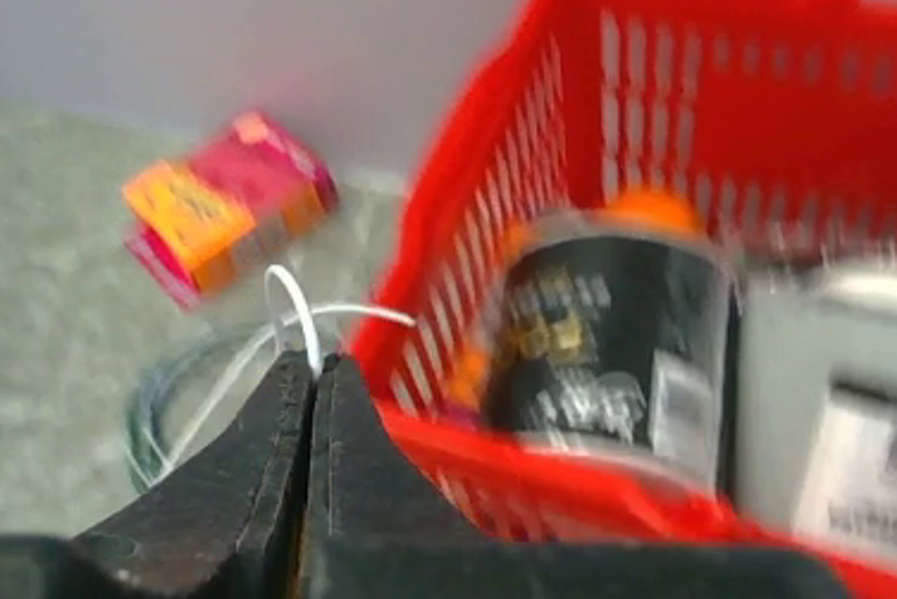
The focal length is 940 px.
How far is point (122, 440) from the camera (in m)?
0.653
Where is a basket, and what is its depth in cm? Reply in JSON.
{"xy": [826, 110], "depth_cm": 51.2}
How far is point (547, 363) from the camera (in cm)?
36.7
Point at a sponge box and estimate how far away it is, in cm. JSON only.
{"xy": [223, 206], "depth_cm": 72.7}
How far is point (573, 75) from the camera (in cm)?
54.9
